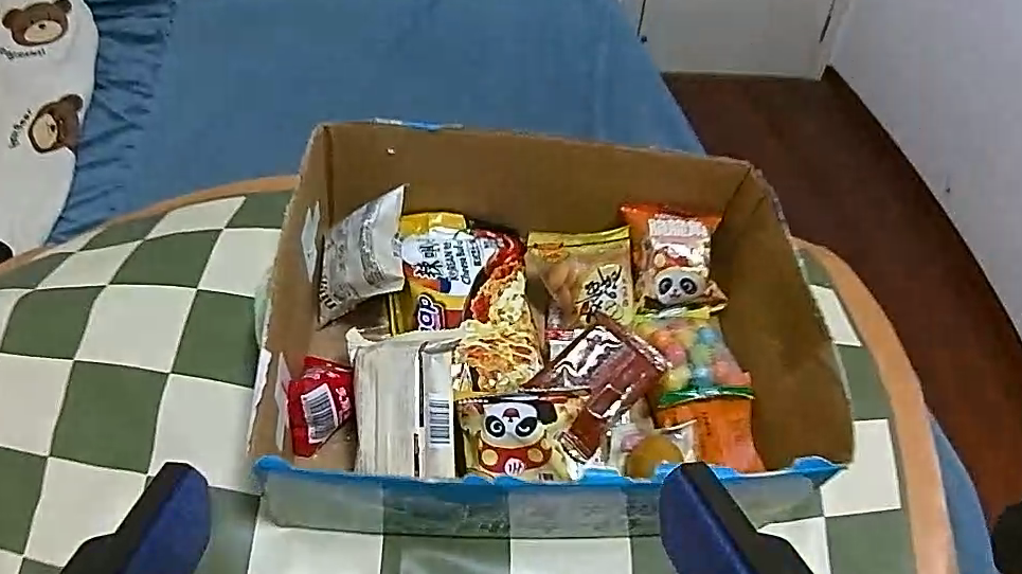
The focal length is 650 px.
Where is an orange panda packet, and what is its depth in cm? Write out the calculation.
Pixel: (671, 258)
Edge pixels: (668, 209), (676, 310)
Apparent span = √((676 - 668)² + (310 - 209)²) = 101 px
Actual span ≈ 7.8 cm
Distance from the camera = focal length × actual span / apparent span = 650 × 7.8 / 101 = 50.2 cm
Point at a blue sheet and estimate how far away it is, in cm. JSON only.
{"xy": [386, 46], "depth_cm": 130.3}
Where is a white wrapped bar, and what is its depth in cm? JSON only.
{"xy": [401, 407], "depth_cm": 37.1}
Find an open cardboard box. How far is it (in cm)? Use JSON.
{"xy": [534, 169], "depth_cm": 47.0}
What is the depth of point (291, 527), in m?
0.376
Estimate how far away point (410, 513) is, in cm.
34.0
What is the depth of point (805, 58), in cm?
208.7
